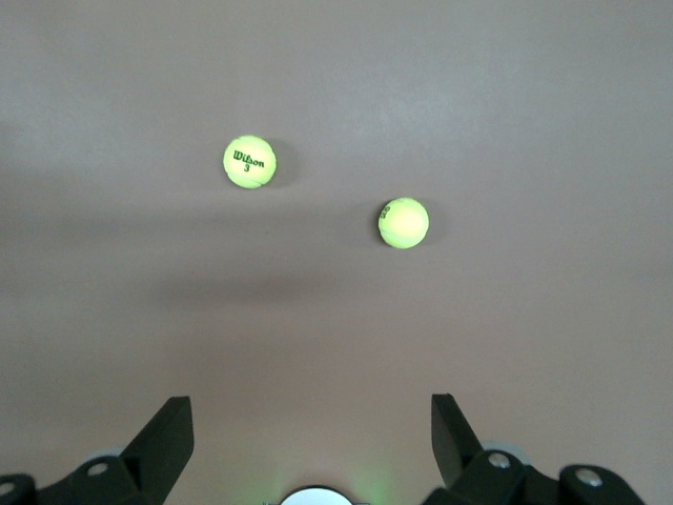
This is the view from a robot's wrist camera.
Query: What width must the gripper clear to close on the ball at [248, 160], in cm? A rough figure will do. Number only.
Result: 7
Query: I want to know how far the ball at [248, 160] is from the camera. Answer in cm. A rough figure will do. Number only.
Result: 52
